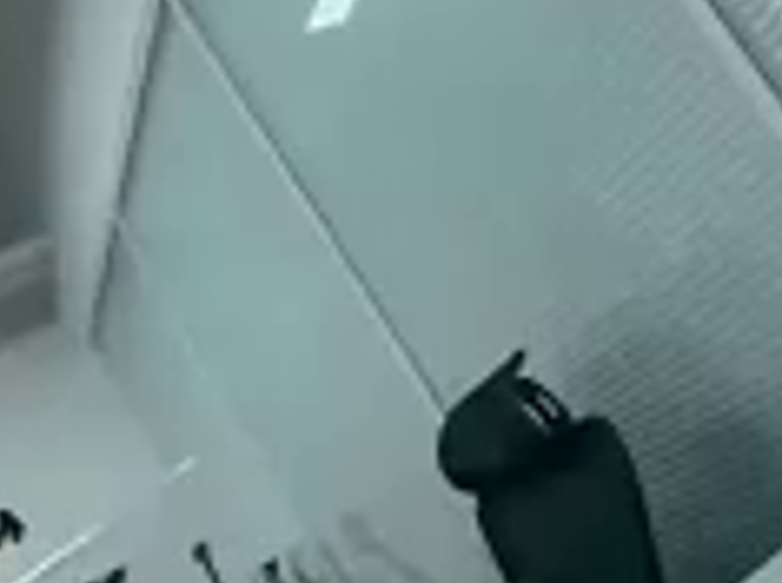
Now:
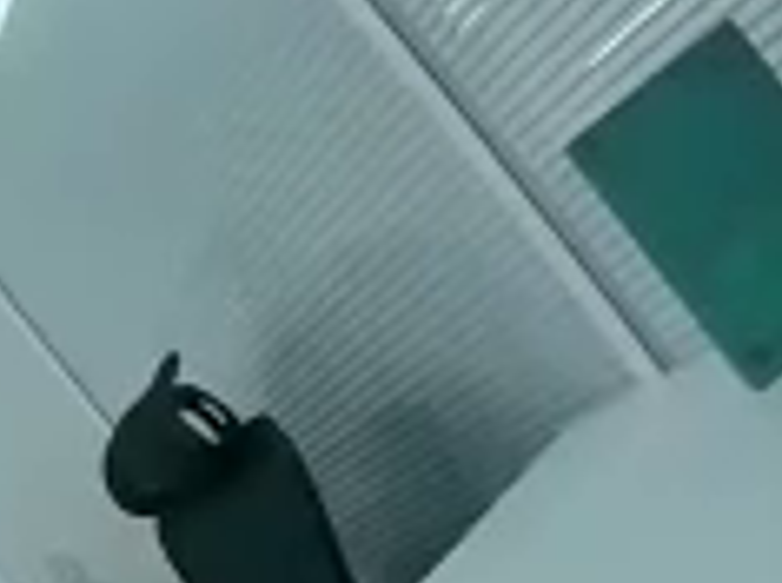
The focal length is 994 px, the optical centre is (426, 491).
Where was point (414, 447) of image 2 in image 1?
[737, 458]
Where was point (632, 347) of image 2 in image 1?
out of view
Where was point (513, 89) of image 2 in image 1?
out of view
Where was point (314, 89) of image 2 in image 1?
[680, 120]
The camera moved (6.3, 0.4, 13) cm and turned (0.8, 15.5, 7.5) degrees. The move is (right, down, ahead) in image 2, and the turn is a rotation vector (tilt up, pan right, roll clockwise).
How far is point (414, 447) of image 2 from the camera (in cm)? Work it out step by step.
In image 1: (737, 458)
Lens distortion: small
With the camera's turn undone = (737, 458) rotated by (-0.8, -15.5, -7.5) degrees = (453, 452)
Shift in x = 453 - 414 = 39 px
Pixels from centre = 453 - 426 = 27 px
Depth = (focal length * move right - pixels from centre * move ahead) / shift = (994 * 6.3 - 27 * 13) / 39 = (6262.2 - 351) / 39 = 5911.2 / 39 = 151.6 cm
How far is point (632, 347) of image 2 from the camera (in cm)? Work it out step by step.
In image 1: out of view, so can't triangulate
Depth by eye ~ 115.5 cm
